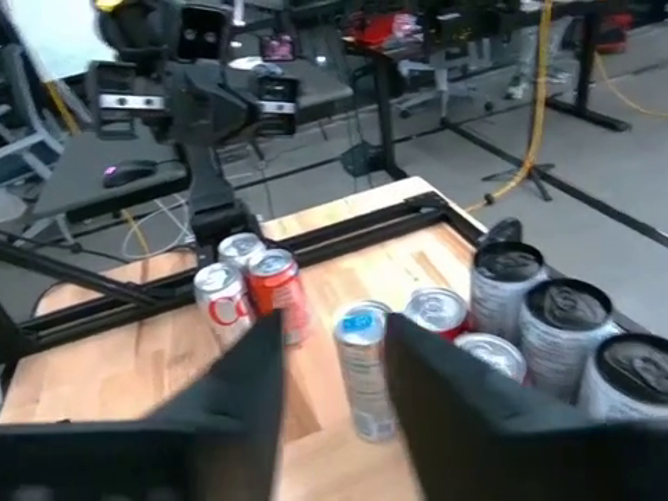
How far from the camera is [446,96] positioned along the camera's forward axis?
3.531 metres

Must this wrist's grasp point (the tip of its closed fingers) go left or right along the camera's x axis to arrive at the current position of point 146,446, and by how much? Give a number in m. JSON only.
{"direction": "left", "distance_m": 0.017}

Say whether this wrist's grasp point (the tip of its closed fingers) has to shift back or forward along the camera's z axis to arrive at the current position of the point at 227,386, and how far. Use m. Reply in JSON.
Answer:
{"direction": "back", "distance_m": 0.044}

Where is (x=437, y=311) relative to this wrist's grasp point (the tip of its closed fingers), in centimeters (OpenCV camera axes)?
(8.3, 3.2, 27.3)

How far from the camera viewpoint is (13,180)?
2457 millimetres

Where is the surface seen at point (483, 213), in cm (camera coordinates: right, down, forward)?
(78.3, -19.4, 243.5)

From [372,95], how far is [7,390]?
11.432 ft

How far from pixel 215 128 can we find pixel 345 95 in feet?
2.658

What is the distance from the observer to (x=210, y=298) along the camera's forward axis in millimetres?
531

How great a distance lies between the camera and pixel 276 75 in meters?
0.406

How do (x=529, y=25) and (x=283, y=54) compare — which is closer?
(x=283, y=54)

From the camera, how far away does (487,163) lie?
113.04 inches

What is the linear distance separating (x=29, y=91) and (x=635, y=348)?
3090 millimetres

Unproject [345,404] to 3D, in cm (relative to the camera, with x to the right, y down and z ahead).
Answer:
(1.3, 17.6, 51.7)

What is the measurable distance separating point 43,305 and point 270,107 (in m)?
0.617

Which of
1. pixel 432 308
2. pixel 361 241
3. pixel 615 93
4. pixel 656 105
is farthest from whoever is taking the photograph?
pixel 615 93

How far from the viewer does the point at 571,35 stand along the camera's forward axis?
3.634 meters

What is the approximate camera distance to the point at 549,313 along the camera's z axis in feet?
1.050

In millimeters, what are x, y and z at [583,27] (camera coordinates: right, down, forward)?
(1555, -1397, 2910)

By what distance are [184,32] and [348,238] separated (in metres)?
0.472

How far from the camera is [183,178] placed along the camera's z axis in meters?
1.011

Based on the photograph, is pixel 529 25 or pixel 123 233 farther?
pixel 123 233

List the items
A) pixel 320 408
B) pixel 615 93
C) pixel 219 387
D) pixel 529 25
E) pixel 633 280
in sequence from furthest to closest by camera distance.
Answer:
1. pixel 615 93
2. pixel 529 25
3. pixel 633 280
4. pixel 320 408
5. pixel 219 387

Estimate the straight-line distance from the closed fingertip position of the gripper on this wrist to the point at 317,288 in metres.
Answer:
0.591

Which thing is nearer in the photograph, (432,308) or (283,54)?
(432,308)

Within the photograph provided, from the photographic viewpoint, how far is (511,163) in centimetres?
282.9

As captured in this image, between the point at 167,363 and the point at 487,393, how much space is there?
0.614 metres
